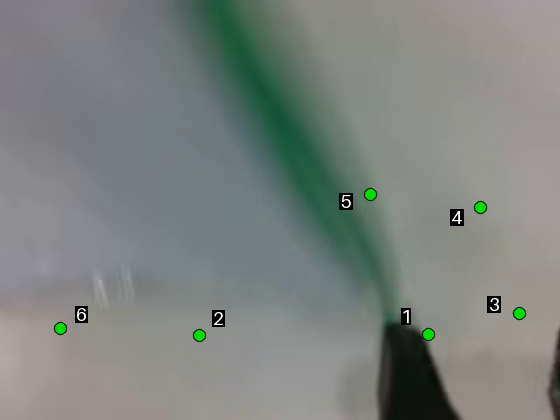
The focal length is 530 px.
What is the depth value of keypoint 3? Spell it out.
Twenty-one centimetres
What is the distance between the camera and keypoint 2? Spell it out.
Twenty-two centimetres
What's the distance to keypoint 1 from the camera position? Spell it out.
Twenty-one centimetres
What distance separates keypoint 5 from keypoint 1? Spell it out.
Six centimetres
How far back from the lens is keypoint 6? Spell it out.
Twenty-three centimetres
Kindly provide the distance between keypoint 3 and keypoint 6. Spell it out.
Nineteen centimetres
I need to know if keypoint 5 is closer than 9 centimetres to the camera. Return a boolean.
False
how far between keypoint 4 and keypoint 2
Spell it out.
Thirteen centimetres
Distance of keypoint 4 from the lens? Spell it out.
Twenty-two centimetres
